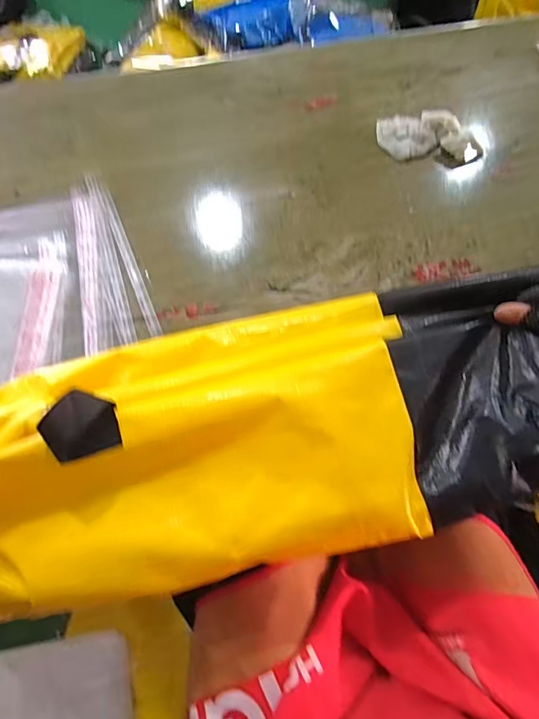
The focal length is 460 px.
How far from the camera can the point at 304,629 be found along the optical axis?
1.376 feet

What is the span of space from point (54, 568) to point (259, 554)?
159 millimetres

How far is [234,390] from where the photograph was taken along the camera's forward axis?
0.393 meters

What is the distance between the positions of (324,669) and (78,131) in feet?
2.178

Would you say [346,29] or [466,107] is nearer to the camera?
[466,107]

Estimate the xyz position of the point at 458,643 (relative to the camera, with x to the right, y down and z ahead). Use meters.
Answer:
(0.176, 0.265, 0.427)

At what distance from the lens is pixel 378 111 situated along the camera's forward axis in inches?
23.66

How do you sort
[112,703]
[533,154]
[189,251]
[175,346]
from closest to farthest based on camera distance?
[175,346] → [189,251] → [533,154] → [112,703]

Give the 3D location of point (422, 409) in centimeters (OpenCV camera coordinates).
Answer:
(13.6, 4.5, 40.7)

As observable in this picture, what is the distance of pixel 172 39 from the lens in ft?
3.668

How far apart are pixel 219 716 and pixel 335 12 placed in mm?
1234

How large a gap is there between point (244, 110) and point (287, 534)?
523 mm

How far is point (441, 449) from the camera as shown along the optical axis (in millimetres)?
399

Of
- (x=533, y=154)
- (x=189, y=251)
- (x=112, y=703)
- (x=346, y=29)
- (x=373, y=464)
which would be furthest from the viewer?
(x=346, y=29)

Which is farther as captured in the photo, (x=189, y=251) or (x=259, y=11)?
(x=259, y=11)

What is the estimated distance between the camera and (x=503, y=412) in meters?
0.404

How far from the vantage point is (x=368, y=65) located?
0.609m

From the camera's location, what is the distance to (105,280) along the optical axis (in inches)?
20.19

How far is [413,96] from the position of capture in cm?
60.8

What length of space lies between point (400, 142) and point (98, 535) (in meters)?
0.542

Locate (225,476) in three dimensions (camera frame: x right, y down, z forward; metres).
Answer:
(-0.035, 0.094, 0.367)

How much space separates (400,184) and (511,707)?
542 mm

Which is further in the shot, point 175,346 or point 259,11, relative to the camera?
point 259,11
